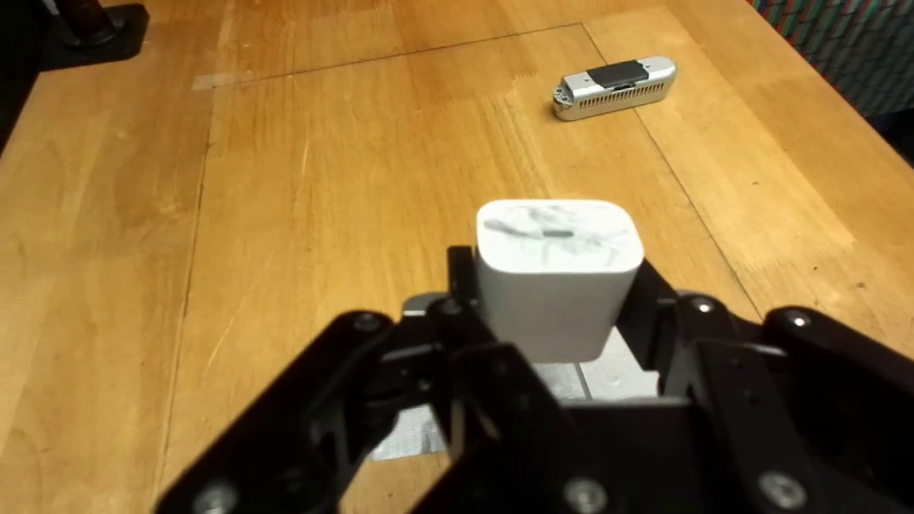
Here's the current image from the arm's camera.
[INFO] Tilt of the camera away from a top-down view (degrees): 36
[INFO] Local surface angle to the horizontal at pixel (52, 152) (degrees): 0
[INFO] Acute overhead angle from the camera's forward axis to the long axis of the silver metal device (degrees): 81
